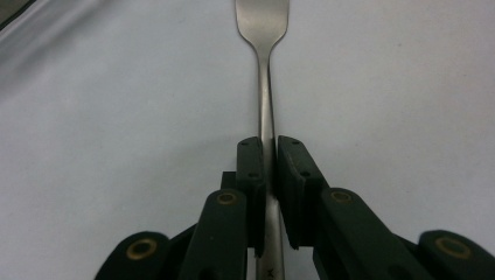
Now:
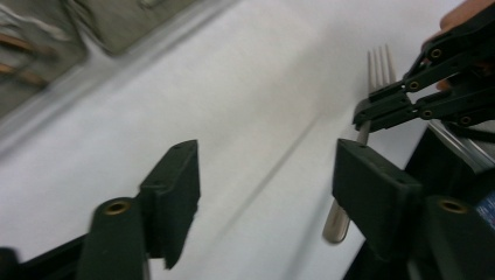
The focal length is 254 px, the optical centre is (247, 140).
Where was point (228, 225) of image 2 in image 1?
[400, 185]
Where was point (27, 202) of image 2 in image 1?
[114, 94]
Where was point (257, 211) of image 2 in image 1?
[452, 172]
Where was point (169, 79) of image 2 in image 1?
out of view
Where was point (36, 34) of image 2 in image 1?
out of view
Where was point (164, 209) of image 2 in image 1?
on the gripper
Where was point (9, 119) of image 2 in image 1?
out of view
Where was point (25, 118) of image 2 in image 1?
out of view
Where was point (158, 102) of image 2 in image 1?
out of view
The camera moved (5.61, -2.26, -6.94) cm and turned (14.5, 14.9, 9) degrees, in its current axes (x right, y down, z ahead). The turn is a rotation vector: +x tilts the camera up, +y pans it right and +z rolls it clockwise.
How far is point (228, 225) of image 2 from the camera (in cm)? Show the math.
In image 1: (400, 185)
Lens distortion: small
Corrected for the turn = (400, 185) rotated by (-14.5, -14.9, -9) degrees = (337, 227)
Parallax in x = 337 - 228 = 109 px
Pixels from centre = 337 - 247 = 90 px
Depth = (focal length * move right - pixels from centre * move ahead) / parallax = (254 * 5.61 - 90 * (-6.94)) / 109 = (1424.94 - (-624.6)) / 109 = 2049.54 / 109 = 18.8 cm
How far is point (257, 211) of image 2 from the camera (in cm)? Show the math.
In image 1: (452, 172)
Lens distortion: small
Corrected for the turn = (452, 172) rotated by (-14.5, -14.9, -9) degrees = (373, 205)
Parallax in x = 373 - 257 = 116 px
Pixels from centre = 373 - 247 = 126 px
Depth = (focal length * move right - pixels from centre * move ahead) / parallax = (254 * 5.61 - 126 * (-6.94)) / 116 = (1424.94 - (-874.44)) / 116 = 2299.38 / 116 = 19.8 cm
